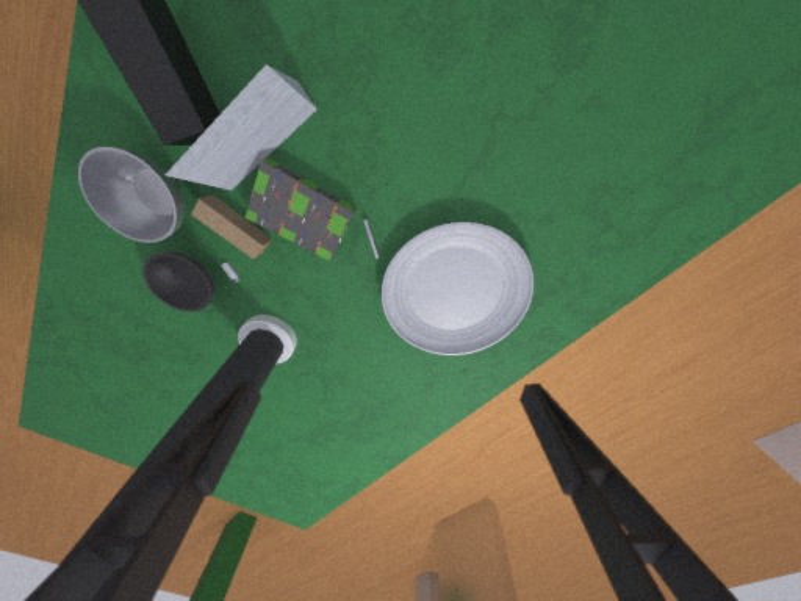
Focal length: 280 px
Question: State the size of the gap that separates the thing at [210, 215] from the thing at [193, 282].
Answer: 6.0 cm.

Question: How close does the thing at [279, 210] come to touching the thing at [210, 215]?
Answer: 1.4 cm.

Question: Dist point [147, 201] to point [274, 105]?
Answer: 23.3 cm.

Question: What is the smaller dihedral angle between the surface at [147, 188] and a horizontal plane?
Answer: 1°.

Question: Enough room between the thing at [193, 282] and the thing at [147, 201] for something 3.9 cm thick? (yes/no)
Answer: No.

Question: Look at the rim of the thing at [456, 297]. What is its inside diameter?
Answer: 20.9 cm.

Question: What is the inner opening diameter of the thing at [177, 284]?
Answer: 8.4 cm.

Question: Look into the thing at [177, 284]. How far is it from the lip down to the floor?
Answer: 2.7 cm.

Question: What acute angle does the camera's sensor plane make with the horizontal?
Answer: 30°.

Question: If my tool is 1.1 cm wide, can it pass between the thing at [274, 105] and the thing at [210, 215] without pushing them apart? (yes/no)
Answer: Yes.

